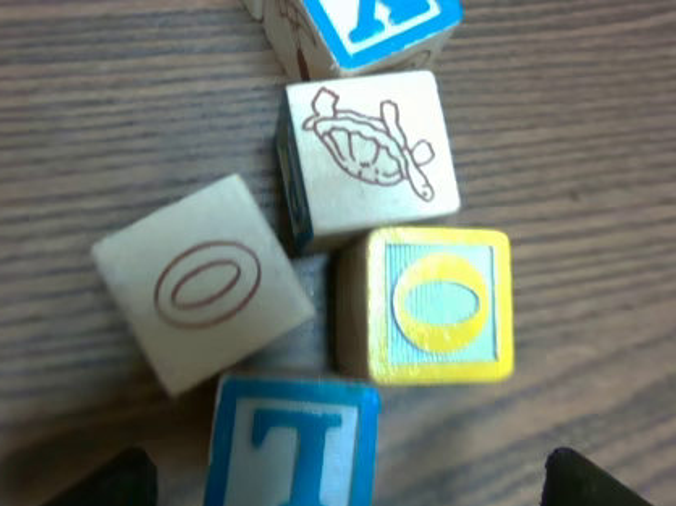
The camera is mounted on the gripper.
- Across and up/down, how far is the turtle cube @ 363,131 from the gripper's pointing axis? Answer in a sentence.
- Aligning the claw with the turtle cube @ 363,131 in the tool frame takes 0.5cm right and 5.6cm up.
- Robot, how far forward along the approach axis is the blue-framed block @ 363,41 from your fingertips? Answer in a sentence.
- For the fingertips to be even with the blue-framed block @ 363,41, the arm must advance 4.2cm.
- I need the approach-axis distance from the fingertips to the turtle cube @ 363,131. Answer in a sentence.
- The fingertips would draw even with the turtle cube @ 363,131 after a forward move of 3.2cm.
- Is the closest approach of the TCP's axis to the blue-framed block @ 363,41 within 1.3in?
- no
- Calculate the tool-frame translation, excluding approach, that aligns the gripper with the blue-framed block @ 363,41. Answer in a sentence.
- In the gripper frame, pointing the fingers straight at the blue-framed block @ 363,41 calls for a shift of 0.5cm right and 7.1cm up.
